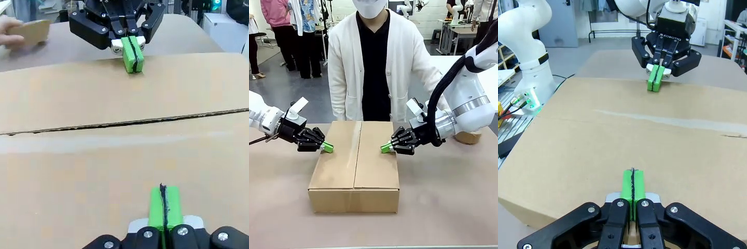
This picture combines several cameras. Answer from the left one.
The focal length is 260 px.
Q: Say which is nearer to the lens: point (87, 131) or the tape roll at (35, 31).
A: Point (87, 131)
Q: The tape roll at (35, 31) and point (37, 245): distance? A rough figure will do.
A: 22 inches
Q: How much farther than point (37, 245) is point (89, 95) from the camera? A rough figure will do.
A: 4 inches
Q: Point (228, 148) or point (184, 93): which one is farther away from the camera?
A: Point (184, 93)
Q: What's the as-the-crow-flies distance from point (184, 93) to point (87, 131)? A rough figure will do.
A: 4 inches
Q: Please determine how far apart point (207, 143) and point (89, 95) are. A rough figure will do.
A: 5 inches
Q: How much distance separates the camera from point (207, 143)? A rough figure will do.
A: 8 inches
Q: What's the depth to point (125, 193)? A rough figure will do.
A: 6 inches
